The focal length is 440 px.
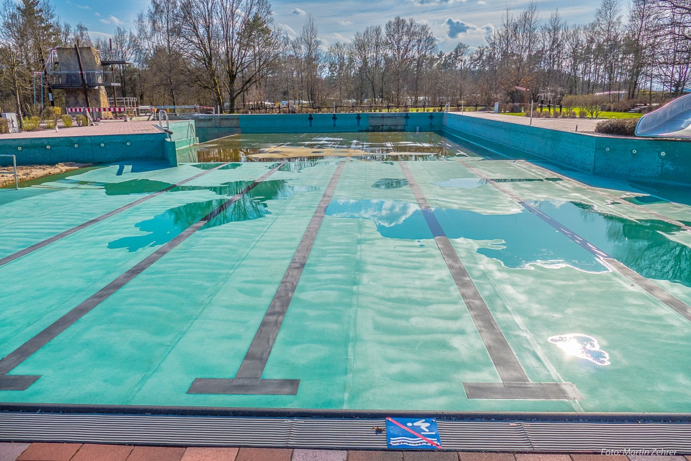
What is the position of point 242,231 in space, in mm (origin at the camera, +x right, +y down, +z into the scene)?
(-1561, 14, 6637)

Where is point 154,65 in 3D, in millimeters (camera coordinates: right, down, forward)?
(-18681, -16219, 42781)

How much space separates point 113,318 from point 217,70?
37.9 meters

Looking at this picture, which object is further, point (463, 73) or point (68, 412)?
point (463, 73)

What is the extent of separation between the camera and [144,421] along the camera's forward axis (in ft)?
8.58

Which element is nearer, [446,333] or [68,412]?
[68,412]

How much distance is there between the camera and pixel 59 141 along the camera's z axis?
13.3 meters

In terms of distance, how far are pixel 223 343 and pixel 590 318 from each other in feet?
10.7

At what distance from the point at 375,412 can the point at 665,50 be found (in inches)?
976

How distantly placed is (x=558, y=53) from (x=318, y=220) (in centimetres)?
4301

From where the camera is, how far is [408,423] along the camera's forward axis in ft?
8.48

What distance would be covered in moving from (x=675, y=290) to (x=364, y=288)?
3.18m

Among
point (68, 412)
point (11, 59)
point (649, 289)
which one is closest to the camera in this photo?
point (68, 412)

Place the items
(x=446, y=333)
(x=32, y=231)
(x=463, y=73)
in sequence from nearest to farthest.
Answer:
(x=446, y=333) → (x=32, y=231) → (x=463, y=73)

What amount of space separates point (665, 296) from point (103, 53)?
5176 cm

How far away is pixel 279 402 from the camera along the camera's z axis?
2854 millimetres

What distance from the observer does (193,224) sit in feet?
23.2

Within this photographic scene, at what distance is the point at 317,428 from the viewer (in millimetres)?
2539

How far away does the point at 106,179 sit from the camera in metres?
11.1

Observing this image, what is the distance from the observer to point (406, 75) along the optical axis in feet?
154

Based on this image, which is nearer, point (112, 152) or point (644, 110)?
point (112, 152)

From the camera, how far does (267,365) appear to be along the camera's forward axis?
131 inches

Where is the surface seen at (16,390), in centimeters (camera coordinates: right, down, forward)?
(-229, 112, 304)
